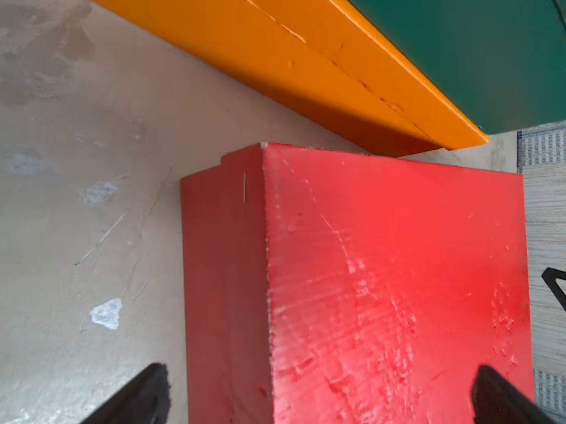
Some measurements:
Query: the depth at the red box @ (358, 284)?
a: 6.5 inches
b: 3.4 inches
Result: a
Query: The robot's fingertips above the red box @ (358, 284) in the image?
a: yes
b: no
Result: b
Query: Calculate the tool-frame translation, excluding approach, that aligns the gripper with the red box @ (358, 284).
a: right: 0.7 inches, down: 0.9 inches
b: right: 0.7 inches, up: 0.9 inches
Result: a
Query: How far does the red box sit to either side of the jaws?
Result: Right: 0.7 inches
